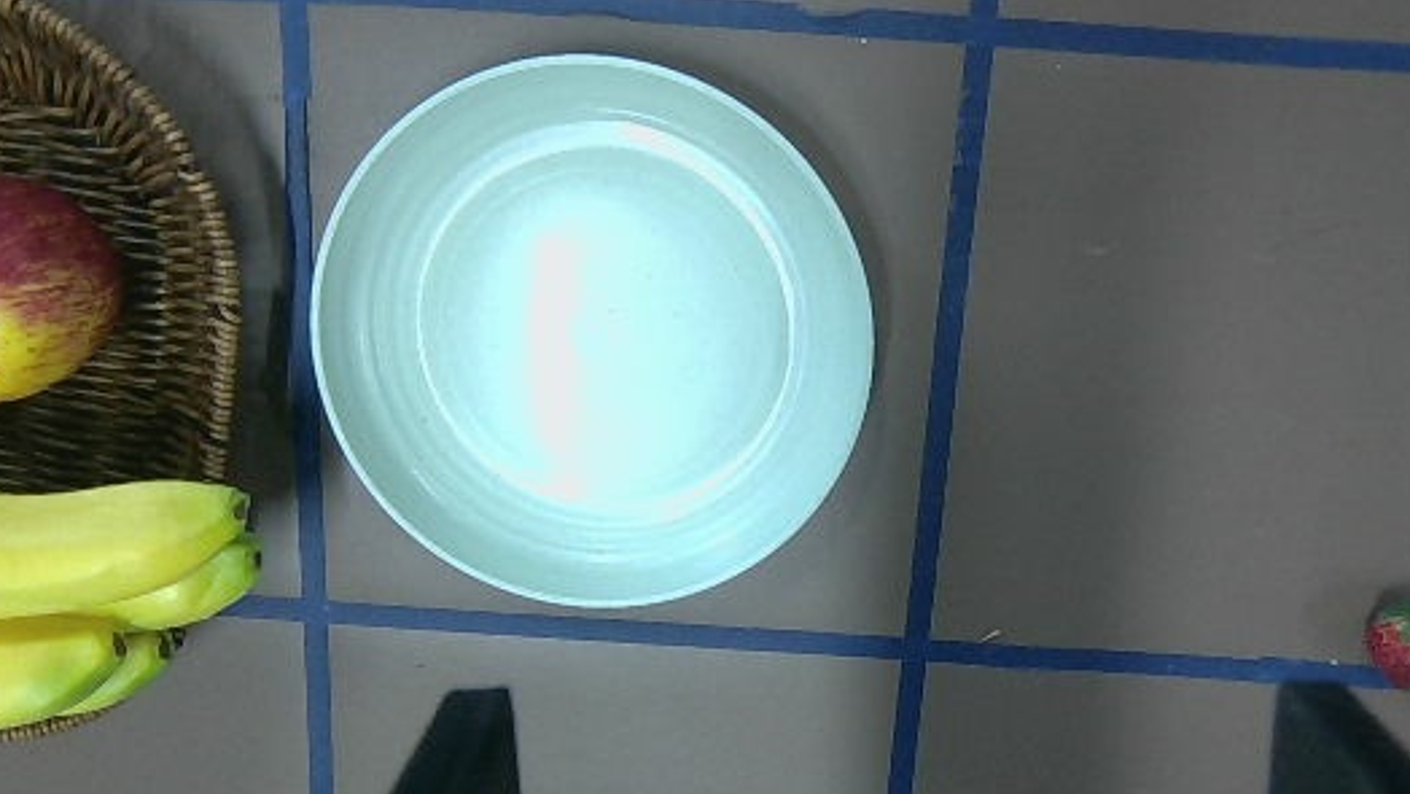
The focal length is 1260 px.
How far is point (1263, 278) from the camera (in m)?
0.457
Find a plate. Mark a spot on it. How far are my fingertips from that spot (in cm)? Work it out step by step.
Where the fingertips would meet: pixel (892, 710), depth ≈ 15.9 cm
Plate: pixel (593, 340), depth ≈ 45.9 cm
Ahead = object depth − fingertip depth = 45.9 − 15.9 = 30.0 cm
Right of the fingertips ≈ -8.8 cm
Down from the fingertips ≈ -6.2 cm
Distance = √(ahead² + right² + down²) = √(30.0² + (-8.8)² + (-6.2)²) = 31.9 cm
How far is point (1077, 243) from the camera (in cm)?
45.5
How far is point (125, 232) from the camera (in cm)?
44.9
